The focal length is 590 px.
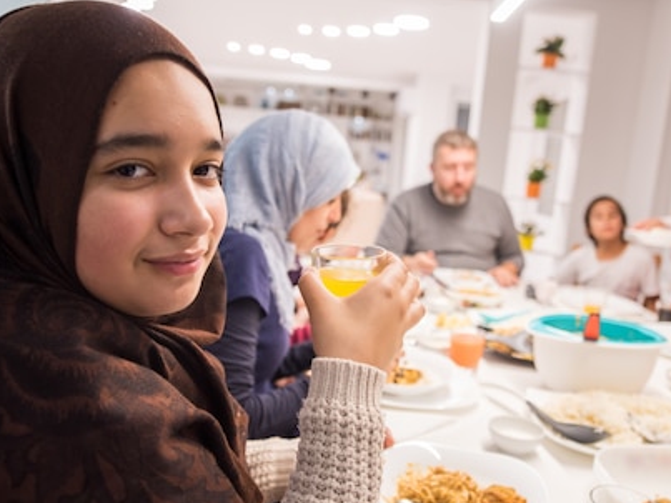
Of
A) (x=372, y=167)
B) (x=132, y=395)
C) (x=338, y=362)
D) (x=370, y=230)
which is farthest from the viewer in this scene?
(x=372, y=167)

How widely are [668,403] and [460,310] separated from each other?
1.15 metres

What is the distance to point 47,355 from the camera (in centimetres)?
60

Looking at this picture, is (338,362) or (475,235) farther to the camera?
(475,235)

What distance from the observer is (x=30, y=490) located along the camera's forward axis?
0.55 m

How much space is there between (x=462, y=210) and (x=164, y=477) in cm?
339

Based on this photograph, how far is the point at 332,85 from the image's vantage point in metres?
11.3

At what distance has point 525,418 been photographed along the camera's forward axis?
1260 mm

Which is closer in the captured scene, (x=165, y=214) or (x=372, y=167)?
(x=165, y=214)

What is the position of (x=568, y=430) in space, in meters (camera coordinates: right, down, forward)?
(0.49, 0.38, 1.20)

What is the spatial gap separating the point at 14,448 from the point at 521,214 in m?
5.13

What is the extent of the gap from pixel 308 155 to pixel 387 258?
2.35 feet

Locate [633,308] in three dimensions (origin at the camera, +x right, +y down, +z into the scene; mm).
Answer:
(1323, 255, 2524)

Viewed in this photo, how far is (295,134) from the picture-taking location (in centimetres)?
167

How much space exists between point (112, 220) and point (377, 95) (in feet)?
39.9

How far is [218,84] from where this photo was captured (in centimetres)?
1148

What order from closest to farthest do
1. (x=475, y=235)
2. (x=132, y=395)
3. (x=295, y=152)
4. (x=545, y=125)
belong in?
1. (x=132, y=395)
2. (x=295, y=152)
3. (x=475, y=235)
4. (x=545, y=125)

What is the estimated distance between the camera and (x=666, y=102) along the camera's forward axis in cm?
444

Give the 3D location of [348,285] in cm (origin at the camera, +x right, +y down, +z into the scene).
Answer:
(3, 7, 112)

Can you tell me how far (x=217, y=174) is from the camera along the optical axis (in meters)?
0.80

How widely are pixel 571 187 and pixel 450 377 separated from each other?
3.76 meters

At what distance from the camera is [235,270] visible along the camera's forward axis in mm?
1366

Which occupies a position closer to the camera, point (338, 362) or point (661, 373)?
point (338, 362)
